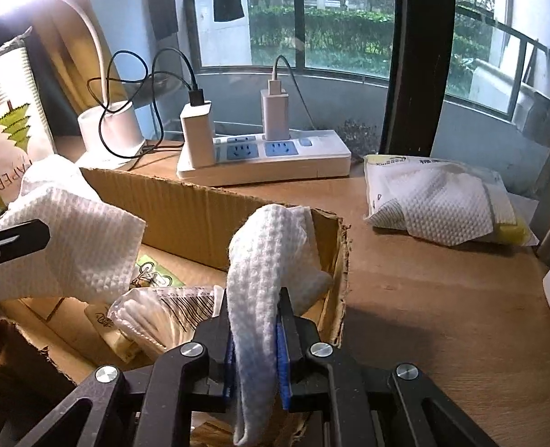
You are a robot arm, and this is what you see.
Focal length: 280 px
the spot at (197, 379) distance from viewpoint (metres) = 0.069
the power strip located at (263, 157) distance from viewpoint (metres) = 0.286
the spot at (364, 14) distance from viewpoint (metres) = 0.310
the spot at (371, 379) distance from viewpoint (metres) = 0.069
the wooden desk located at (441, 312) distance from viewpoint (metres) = 0.174
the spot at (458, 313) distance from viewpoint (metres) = 0.172
